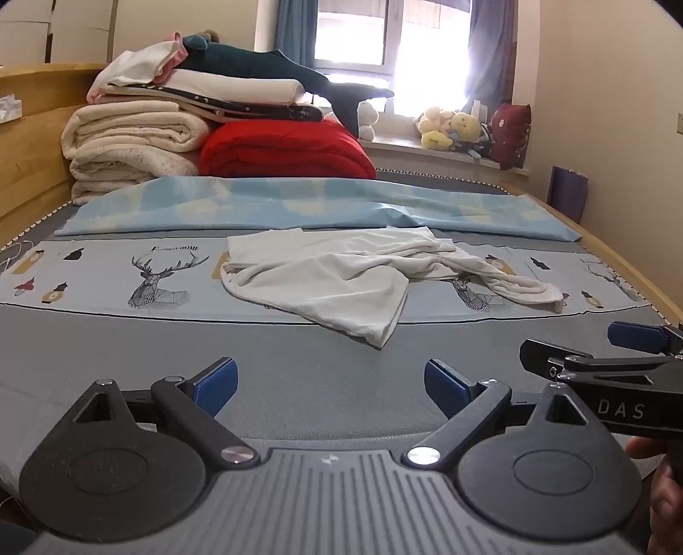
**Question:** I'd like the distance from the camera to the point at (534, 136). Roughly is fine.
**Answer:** 53 in.

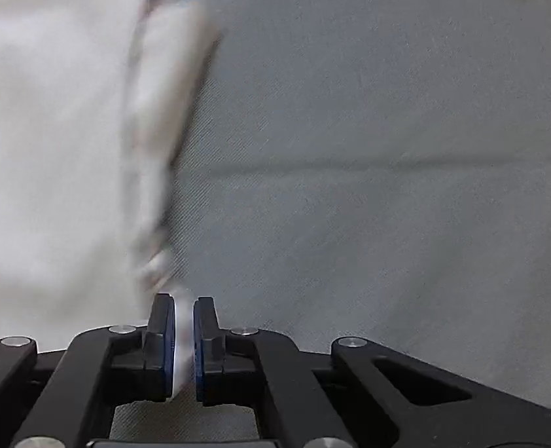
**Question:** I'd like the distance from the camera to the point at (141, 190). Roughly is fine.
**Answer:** 9 in.

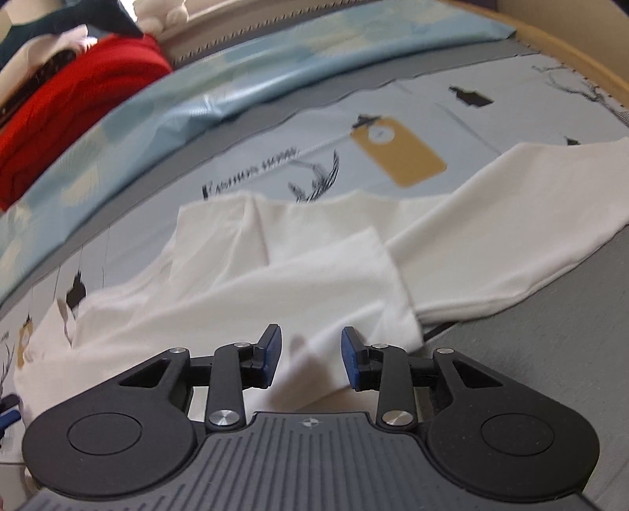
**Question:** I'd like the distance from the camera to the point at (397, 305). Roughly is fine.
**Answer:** 7 in.

